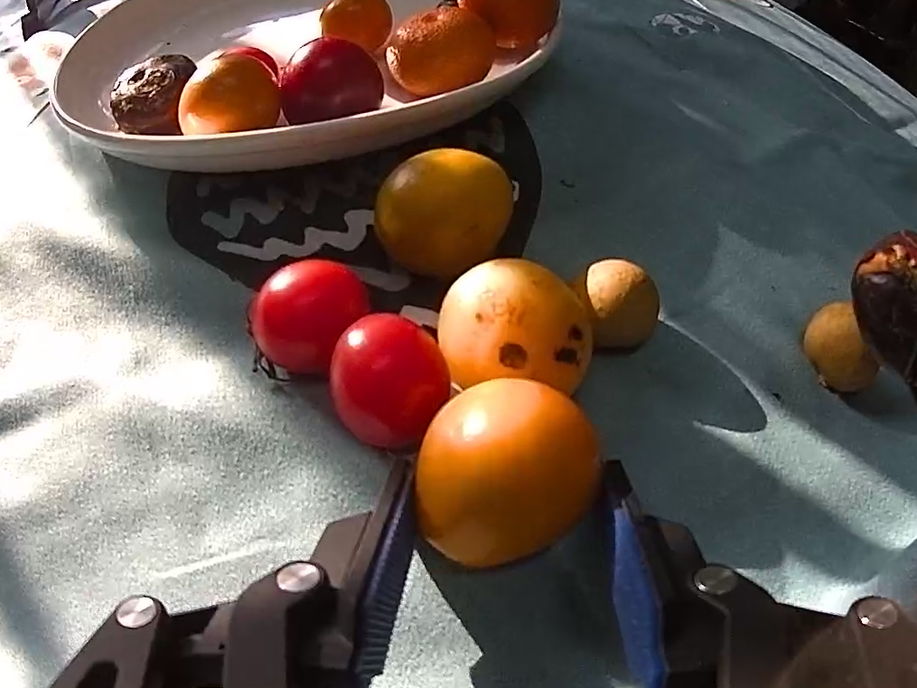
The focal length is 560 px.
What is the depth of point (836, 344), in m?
0.153
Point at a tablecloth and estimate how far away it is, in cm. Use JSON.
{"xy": [732, 139], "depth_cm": 24.6}
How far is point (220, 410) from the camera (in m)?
0.133
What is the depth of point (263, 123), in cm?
17.1
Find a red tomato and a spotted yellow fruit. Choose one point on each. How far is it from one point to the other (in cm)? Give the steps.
Red tomato: pixel (390, 379), depth ≈ 12.2 cm
Spotted yellow fruit: pixel (515, 326), depth ≈ 12.6 cm
Difference across the image ≈ 3.0 cm
Depth difference = 12.6 - 12.2 = 0.4 cm
Total distance = sqrt(difference across the image^2 + depth difference^2) = sqrt(3.0^2 + 0.4^2) = 3.0 cm
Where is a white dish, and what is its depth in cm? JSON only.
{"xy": [163, 22], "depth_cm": 24.8}
